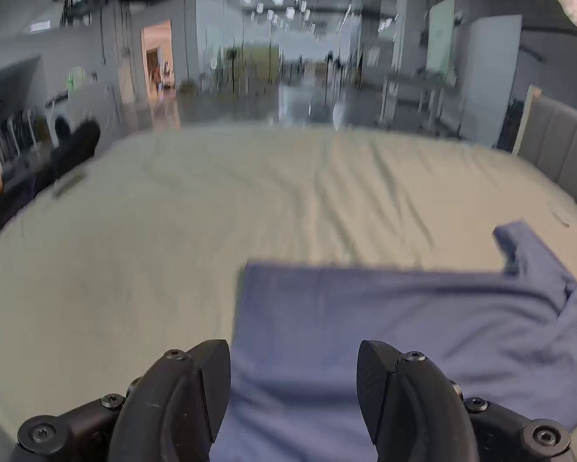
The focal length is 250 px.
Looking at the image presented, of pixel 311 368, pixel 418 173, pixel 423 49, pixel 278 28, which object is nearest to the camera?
pixel 311 368

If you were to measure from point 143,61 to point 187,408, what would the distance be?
26.411ft

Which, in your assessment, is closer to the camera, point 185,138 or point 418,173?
point 418,173

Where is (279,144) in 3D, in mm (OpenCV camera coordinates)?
(-30, -273, 759)

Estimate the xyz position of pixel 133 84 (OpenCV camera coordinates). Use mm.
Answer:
(-4484, -4208, 5440)

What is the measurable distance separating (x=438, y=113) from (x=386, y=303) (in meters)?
4.616

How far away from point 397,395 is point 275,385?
7.46 inches

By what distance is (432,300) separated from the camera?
0.294 meters

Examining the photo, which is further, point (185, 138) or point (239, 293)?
point (185, 138)

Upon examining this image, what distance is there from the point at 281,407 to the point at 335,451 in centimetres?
6.8

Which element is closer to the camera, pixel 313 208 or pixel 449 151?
pixel 313 208

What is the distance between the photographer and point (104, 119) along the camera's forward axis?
186.0 cm

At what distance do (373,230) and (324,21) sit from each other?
702.0 cm

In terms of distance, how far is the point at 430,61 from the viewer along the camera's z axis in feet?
10.141

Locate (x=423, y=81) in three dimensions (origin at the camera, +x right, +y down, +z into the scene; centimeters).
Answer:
(171.2, -192.5, 249.7)

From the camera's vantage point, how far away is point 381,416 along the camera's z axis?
73 millimetres

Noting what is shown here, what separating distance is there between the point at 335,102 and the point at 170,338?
4863 millimetres

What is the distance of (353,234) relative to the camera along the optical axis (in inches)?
15.87

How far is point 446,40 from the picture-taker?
8.158ft

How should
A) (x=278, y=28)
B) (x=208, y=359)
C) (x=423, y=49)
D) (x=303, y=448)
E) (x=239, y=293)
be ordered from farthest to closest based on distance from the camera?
(x=278, y=28), (x=423, y=49), (x=239, y=293), (x=303, y=448), (x=208, y=359)

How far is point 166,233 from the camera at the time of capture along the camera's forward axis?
1.342 feet

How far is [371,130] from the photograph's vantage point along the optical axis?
3.108 feet

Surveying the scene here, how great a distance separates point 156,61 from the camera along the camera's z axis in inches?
208.55
